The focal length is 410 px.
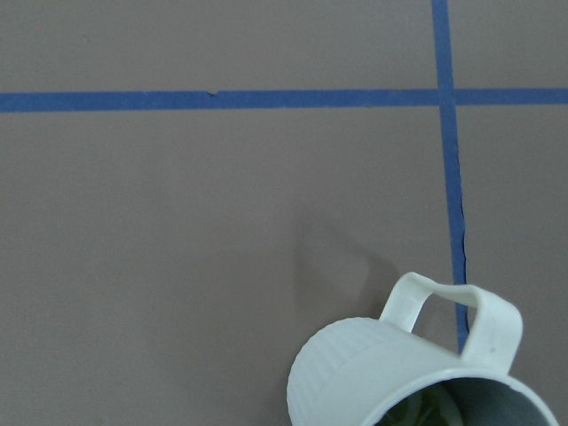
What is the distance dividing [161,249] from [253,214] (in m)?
0.051

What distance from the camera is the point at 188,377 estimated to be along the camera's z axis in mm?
213

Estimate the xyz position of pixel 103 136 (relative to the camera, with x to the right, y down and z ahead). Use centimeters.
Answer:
(-9.2, -4.0, 21.1)

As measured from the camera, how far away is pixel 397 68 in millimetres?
236

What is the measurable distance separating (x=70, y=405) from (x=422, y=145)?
23.2 cm

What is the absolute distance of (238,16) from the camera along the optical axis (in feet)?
0.733

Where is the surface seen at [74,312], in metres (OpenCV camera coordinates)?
(-0.105, 0.049, 0.206)

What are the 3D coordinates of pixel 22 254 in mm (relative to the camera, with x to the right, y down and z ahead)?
(-129, 20, 203)

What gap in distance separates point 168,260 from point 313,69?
0.427 feet

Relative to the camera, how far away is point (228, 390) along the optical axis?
0.707ft

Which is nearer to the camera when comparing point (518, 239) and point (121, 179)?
point (121, 179)

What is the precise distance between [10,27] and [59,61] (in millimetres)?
29

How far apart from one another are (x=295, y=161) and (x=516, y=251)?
0.141 m

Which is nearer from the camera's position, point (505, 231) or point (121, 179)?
point (121, 179)

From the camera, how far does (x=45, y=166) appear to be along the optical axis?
0.206 m

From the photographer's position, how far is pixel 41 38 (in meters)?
0.208

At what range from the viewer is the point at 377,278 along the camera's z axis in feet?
0.754

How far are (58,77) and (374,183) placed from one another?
17.5 cm

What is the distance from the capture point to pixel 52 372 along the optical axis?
0.203m

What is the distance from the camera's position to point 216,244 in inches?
8.55

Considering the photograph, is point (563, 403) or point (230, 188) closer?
point (230, 188)
